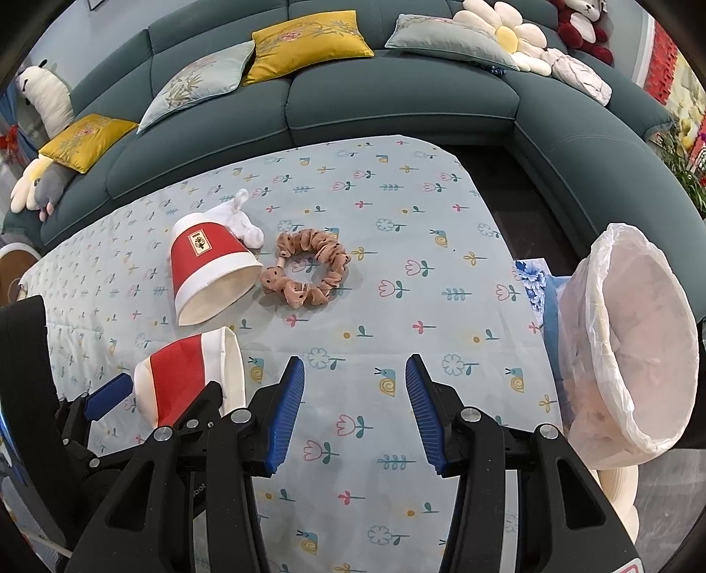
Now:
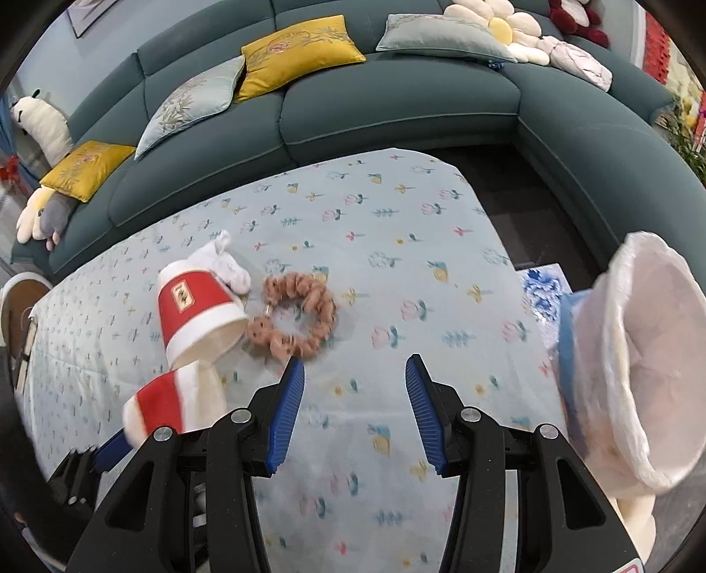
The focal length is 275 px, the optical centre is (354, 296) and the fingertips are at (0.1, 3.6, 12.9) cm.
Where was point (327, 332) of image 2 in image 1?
[338, 280]
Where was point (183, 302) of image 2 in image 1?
[200, 247]
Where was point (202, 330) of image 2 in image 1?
[218, 273]
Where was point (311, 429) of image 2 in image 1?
[319, 372]
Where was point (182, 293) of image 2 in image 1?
[199, 240]
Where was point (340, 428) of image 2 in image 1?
[348, 370]
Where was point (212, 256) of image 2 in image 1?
[225, 215]
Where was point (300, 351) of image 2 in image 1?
[312, 297]
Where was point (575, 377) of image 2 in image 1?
[560, 347]
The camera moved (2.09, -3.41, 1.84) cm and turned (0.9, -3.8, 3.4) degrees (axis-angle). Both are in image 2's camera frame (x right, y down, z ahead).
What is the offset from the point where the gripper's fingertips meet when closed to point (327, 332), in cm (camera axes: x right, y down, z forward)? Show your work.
Same point in image 1: (338, 280)
Lens distortion: small
Corrected for the turn = (338, 280) rotated by (-0.9, 3.8, -3.4) degrees = (355, 285)
Disparity in y = 285 - 332 = -47 px
Pixels from centre = 285 - 296 = -11 px
Depth = (focal length * move down - pixels from centre * move ahead) / disparity = (275 * (-3.41) - (-11) * 1.84) / (-47) = (-937.75 - (-20.24)) / (-47) = -917.51 / (-47) = 19.5 cm
Right of the camera = (x - centre x) * depth / focal length = (327 - 354) * 19.5 / 275 = -1.9 cm
Down from the camera = (y - centre y) * depth / focal length = (332 - 296) * 19.5 / 275 = 2.6 cm
Offset = (right, down, depth) - fingertips = (-1.9, 2.6, 19.5) - (0.1, 3.6, 12.9) = (-2.0, -1.0, 6.6) cm
Between the fingers? no
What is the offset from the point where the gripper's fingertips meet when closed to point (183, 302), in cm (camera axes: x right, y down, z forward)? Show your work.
Same point in image 1: (200, 247)
Lens distortion: too large to triangulate
Depth by eye: about 18.8 cm
Right of the camera: about -13.7 cm
Down from the camera: about 0.4 cm
Offset = (right, down, depth) - fingertips = (-13.7, 0.4, 18.8) - (0.1, 3.6, 12.9) = (-13.8, -3.2, 5.9) cm
Between the fingers? no
